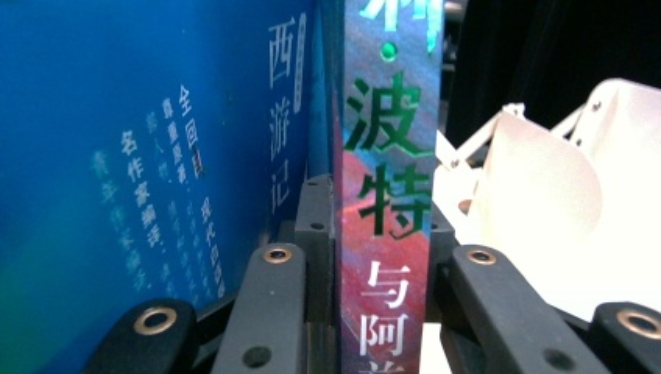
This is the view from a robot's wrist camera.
In this image, the depth of pixel (373, 184) is roughly 6.2 centimetres.
The segment joining pixel (490, 61) and the white curved panel @ (537, 194) has a length of 134.0 centimetres.
The estimated depth of the white curved panel @ (537, 194) from the camera is 24.4 centimetres.
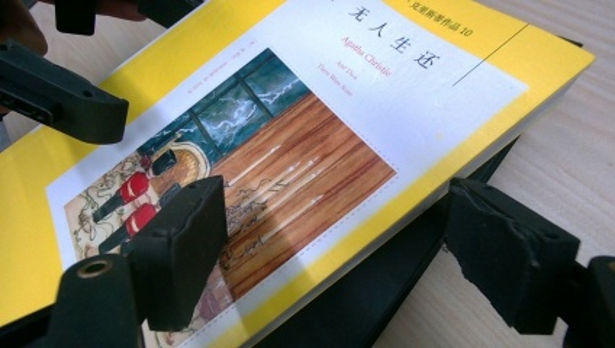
In this image, the depth of pixel (21, 61) is roughly 9.8 centimetres.
The segment joining the dark book @ (377, 290) and pixel (327, 129) has a length of 6.8 centimetres.
The estimated depth of the dark book @ (377, 290) from the camera is 12.4 centimetres.
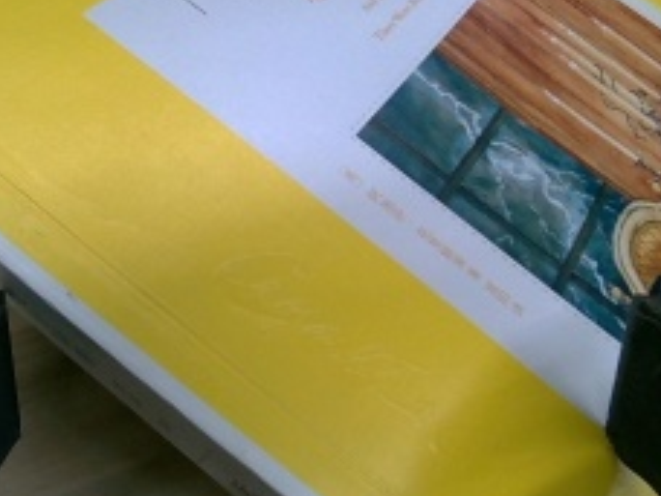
In this image, the depth of pixel (584, 323) is roughly 10.1 centimetres.
The segment joining pixel (639, 13) and the yellow book @ (221, 227) has a length of 11.3 centimetres.
The estimated depth of the yellow book @ (221, 227) from the camera is 8.7 centimetres.
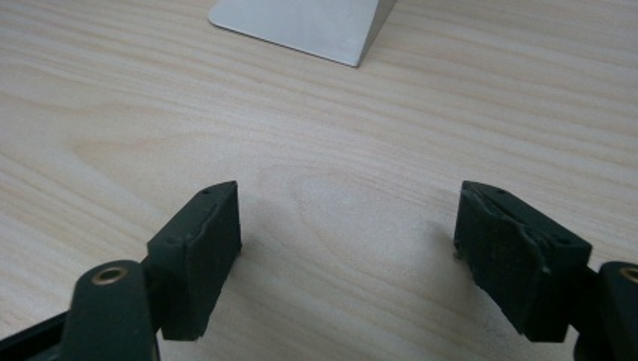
In this image, the depth of pixel (297, 300) is roughly 9.8 centimetres.
The segment joining the end plate @ (301, 23) and pixel (17, 244) has a length of 14.6 centimetres.
The estimated depth of pixel (220, 63) from the camera is 15.0 centimetres.
